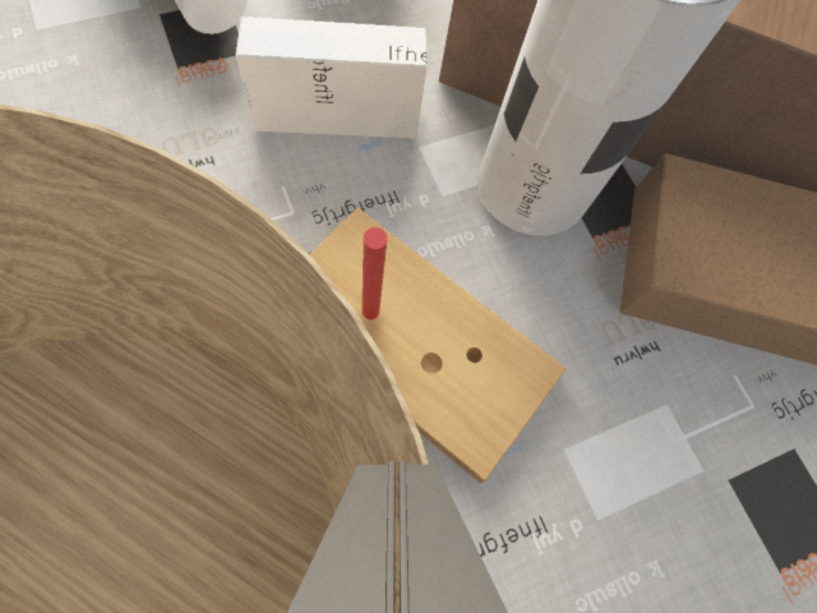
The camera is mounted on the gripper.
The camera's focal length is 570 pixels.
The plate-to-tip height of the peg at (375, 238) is 6.5 cm.
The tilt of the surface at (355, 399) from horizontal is 79°.
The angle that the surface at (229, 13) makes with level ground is 90°.
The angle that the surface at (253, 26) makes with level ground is 0°.
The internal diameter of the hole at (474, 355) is 0.7 cm.
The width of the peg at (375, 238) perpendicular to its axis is 0.7 cm.
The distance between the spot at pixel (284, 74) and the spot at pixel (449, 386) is 14.6 cm.
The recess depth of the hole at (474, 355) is 0.8 cm.
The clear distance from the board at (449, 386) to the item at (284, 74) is 4.4 cm.
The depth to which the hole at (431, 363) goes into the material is 0.4 cm.
